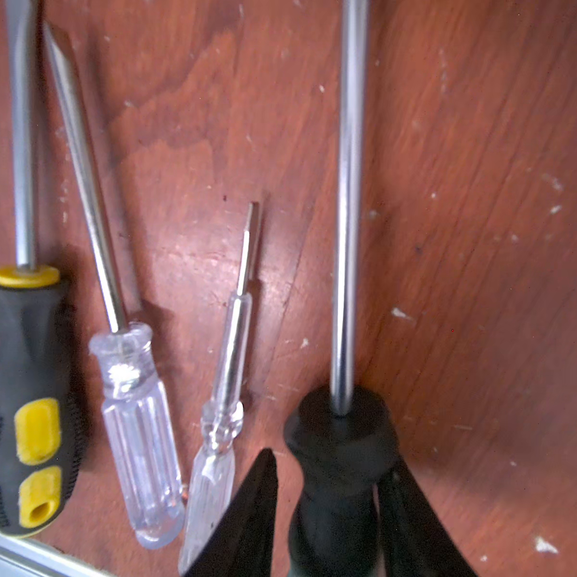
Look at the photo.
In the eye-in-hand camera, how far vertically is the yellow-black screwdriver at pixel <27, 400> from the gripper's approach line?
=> Looks like 1.7 centimetres up.
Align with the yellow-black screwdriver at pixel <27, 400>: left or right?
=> Confirmed: left.
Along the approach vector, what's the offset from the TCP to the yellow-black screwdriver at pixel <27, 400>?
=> That'd be 0.7 centimetres.
